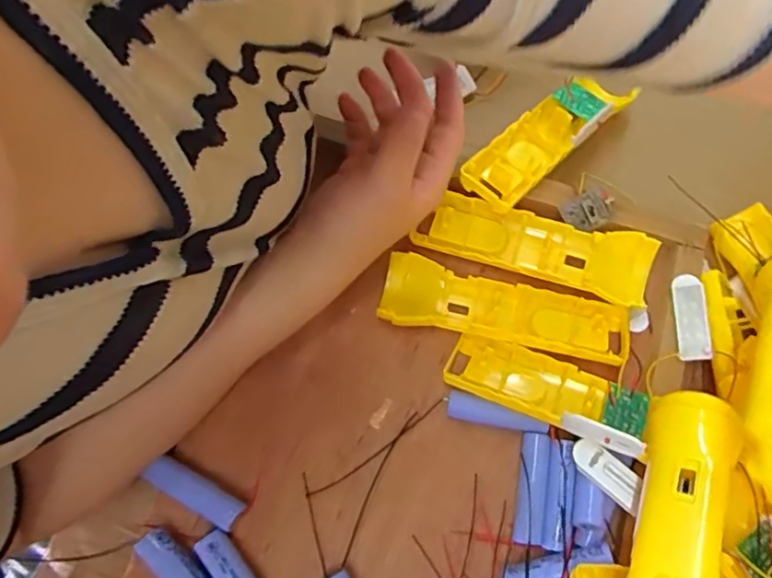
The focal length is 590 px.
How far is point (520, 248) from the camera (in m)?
0.397
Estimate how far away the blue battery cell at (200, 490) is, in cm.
36.1
